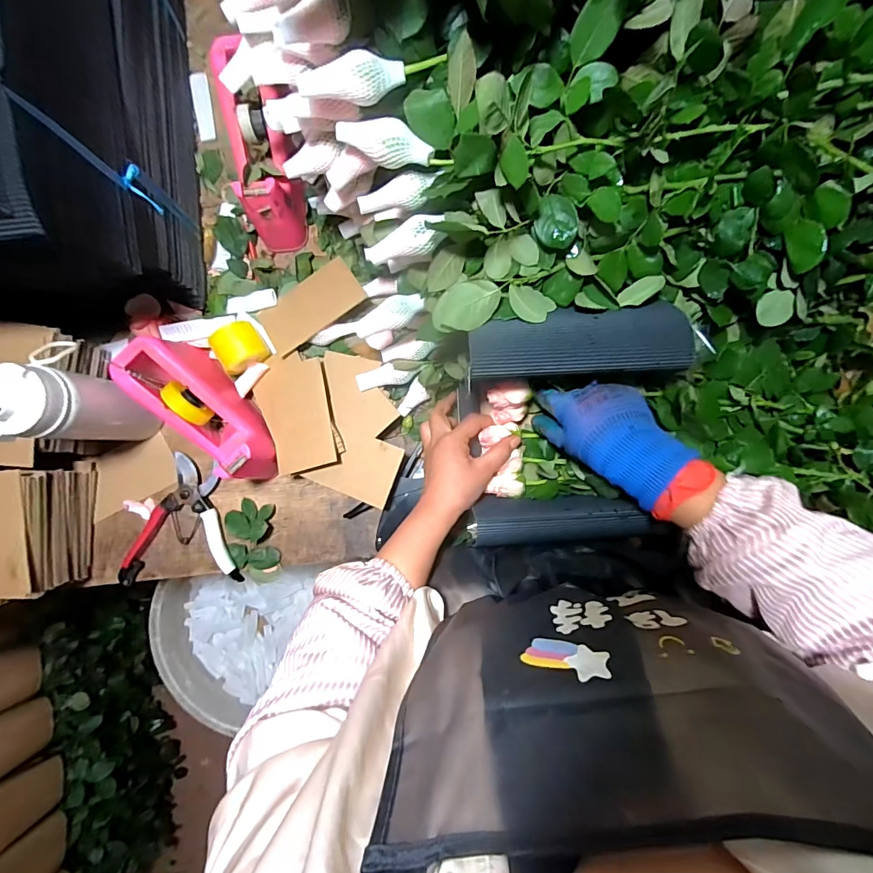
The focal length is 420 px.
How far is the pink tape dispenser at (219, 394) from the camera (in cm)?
52.6
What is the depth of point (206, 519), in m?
0.551
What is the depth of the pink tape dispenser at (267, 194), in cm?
50.9
